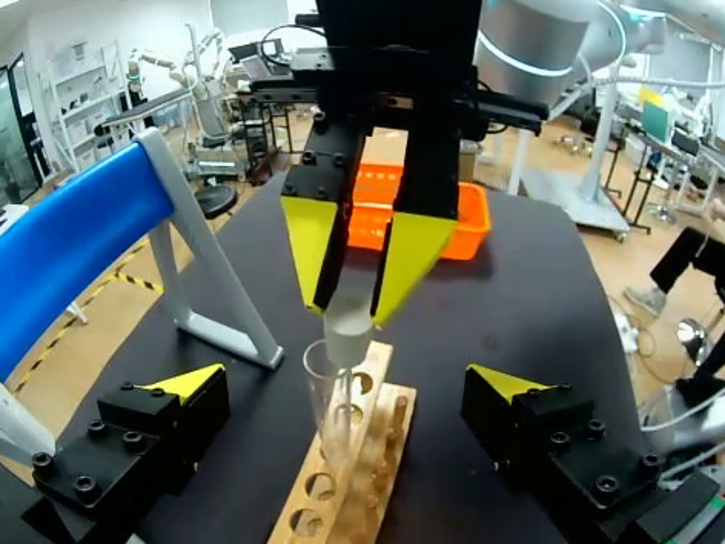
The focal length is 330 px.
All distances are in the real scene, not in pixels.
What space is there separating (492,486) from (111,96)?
16.796 feet

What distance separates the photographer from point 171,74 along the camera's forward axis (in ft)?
6.36

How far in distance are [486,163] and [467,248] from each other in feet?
8.74

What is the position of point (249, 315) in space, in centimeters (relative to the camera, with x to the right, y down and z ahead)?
(-11.5, 4.6, 31.8)

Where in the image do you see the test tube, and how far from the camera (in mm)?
[335, 406], 145 mm

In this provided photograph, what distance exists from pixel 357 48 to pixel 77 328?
2028mm

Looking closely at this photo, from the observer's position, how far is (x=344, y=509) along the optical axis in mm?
229

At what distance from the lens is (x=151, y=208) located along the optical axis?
0.21 m

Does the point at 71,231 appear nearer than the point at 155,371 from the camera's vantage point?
Yes

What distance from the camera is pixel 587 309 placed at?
0.41 metres

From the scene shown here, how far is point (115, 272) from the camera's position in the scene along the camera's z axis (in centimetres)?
165.4

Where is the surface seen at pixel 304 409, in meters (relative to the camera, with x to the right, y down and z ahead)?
(-0.059, 0.146, 0.320)

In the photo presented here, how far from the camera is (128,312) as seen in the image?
141.0 cm

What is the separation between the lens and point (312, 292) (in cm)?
10.2

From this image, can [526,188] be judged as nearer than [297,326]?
No

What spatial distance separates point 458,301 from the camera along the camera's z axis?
1.418 feet

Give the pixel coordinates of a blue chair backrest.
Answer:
(36,283)

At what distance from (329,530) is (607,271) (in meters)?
2.07

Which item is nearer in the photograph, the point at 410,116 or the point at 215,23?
the point at 410,116
